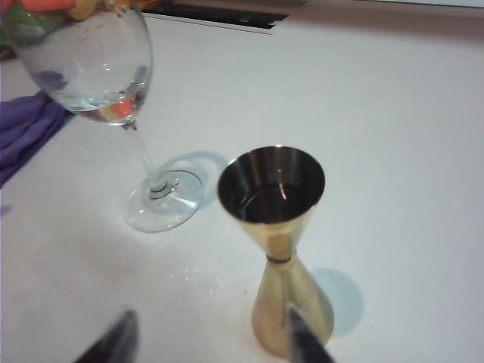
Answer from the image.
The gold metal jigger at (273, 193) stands one hundred twenty-four millimetres high.
